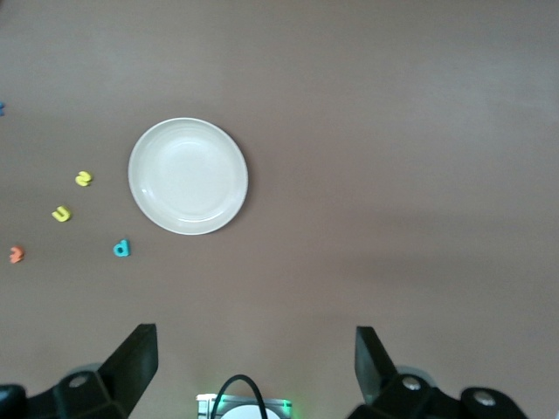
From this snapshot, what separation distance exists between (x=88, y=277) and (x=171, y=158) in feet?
0.943

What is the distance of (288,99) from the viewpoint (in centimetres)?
56.0

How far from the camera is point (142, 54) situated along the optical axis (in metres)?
0.543

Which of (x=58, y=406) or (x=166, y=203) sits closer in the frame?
(x=58, y=406)

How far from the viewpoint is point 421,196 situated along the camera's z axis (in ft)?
1.968

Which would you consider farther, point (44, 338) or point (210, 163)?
point (44, 338)

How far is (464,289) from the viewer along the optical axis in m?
0.643

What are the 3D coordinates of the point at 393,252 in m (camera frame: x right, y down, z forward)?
(0.207, 0.078, 0.625)

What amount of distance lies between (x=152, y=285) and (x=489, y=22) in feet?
2.410

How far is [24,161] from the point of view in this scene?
58.6 centimetres

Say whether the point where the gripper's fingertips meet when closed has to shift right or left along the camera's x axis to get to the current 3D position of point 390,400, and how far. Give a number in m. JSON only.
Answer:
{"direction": "right", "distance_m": 0.042}

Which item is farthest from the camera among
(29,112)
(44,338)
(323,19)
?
(44,338)

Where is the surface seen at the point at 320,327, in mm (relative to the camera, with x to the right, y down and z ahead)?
(77, 230, 664)

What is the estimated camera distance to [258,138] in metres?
0.576

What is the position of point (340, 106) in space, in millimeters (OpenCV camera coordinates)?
(97, -175, 563)

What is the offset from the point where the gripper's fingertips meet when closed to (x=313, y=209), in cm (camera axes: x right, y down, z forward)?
(6.7, -6.3, 44.2)

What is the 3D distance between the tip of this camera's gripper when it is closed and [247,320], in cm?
52.4

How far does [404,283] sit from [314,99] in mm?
377

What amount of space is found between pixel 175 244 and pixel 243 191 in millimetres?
168

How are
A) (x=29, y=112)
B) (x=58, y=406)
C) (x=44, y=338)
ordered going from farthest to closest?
(x=44, y=338), (x=29, y=112), (x=58, y=406)

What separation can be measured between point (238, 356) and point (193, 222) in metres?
0.294

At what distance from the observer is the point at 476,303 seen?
650 millimetres

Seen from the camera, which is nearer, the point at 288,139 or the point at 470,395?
the point at 470,395

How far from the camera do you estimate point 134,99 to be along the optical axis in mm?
560

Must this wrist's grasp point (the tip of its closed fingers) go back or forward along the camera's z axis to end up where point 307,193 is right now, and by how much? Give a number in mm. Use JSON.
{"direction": "forward", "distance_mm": 435}

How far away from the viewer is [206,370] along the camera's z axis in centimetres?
68.9

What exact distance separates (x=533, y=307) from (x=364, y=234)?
370 millimetres
